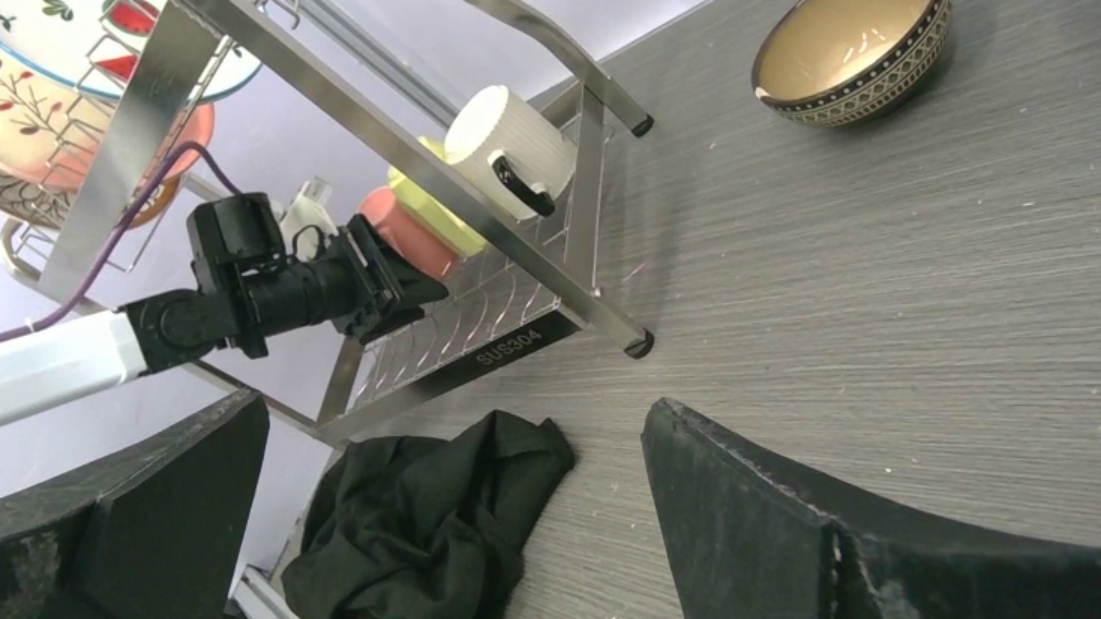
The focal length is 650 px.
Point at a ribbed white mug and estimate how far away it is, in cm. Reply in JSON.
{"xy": [501, 131], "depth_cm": 55.2}
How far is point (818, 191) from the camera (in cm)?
42.0
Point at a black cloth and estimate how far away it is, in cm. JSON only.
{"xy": [404, 573], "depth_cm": 43.7}
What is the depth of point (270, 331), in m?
0.55
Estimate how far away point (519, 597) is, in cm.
44.7
